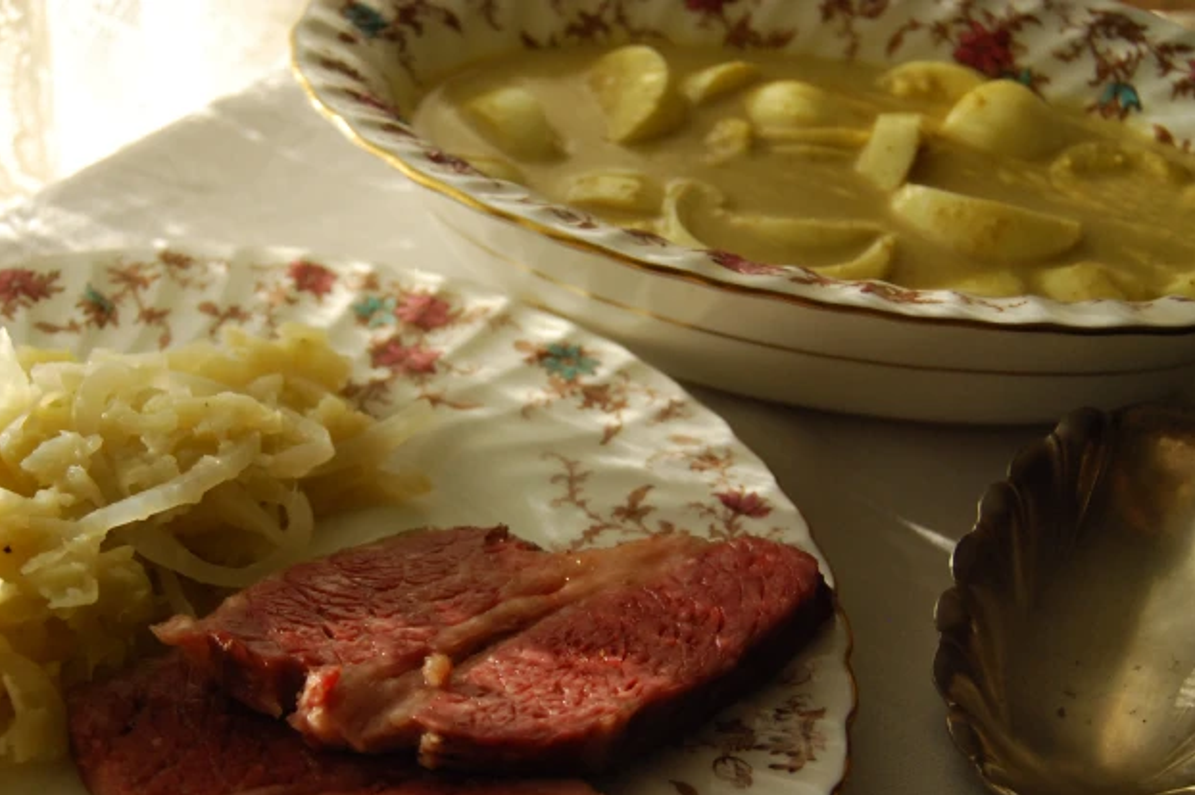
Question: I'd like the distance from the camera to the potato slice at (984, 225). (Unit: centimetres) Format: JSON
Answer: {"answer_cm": 50.8}

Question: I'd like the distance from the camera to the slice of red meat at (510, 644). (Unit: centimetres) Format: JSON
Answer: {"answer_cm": 39.7}

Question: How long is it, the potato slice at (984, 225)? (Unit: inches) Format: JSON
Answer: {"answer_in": 1.8}

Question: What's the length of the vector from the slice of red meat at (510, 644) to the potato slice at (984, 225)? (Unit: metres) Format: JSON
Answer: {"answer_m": 0.187}

